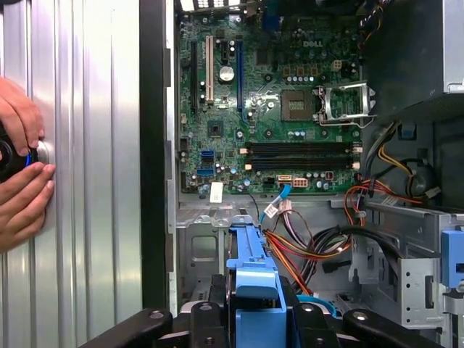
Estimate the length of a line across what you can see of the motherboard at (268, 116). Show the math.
Real size ≈ 21.5 cm
Edge pixels: (268, 191), (269, 31)
Size in pixels = √((269 − 268)² + (191 − 31)²) = 160 px
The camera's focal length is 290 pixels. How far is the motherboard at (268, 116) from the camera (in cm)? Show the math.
Depth = focal length × real size / size in pixels = 290 × 21.5 / 160 = 39.0 cm
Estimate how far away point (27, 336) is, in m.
0.40
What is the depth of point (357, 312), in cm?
10.9
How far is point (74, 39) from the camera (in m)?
0.40
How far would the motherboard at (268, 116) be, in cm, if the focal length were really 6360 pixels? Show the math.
Depth = focal length × real size / size in pixels = 6360 × 21.5 / 160 = 854.6 cm
